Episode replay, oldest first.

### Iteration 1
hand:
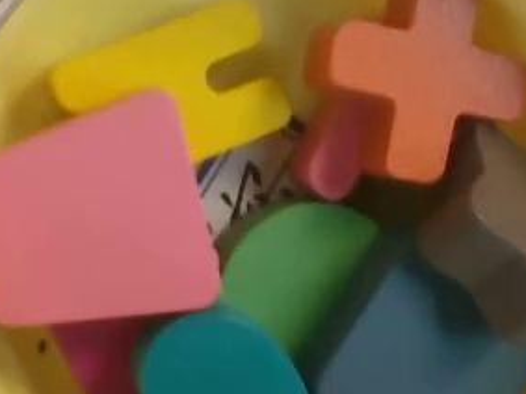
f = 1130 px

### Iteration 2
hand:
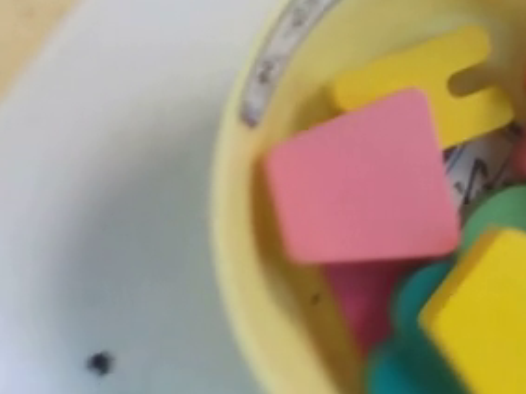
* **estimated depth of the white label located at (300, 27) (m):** 0.203

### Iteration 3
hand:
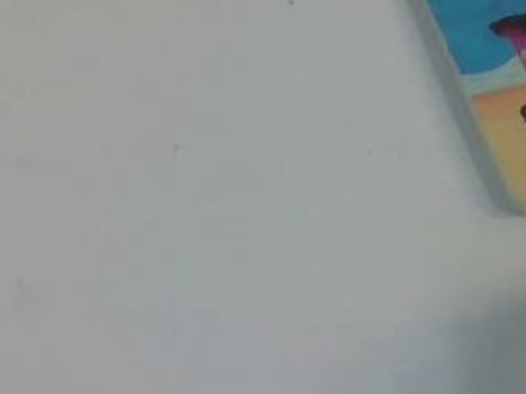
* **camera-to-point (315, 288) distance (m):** 0.305
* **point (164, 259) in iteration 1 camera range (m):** 0.164
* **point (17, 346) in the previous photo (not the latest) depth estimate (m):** 0.243
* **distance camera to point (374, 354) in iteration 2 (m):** 0.224
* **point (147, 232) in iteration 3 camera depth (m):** 0.332
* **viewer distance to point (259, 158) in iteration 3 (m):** 0.356
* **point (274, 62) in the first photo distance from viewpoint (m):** 0.187
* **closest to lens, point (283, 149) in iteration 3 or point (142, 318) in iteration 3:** point (142, 318) in iteration 3
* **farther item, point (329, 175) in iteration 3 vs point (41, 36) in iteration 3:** point (41, 36) in iteration 3
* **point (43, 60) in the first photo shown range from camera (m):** 0.173
